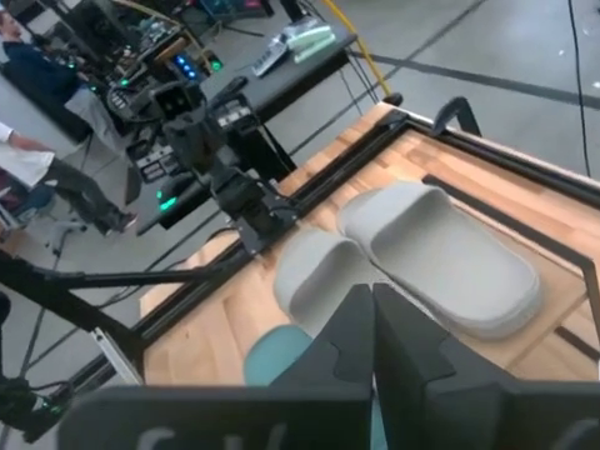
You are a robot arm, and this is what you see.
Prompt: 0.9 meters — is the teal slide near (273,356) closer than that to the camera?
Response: Yes

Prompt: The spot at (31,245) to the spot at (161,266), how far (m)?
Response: 3.15 meters

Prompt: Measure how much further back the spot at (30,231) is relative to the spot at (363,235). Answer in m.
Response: 4.56 meters

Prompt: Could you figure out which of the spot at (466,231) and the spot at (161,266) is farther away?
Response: The spot at (161,266)

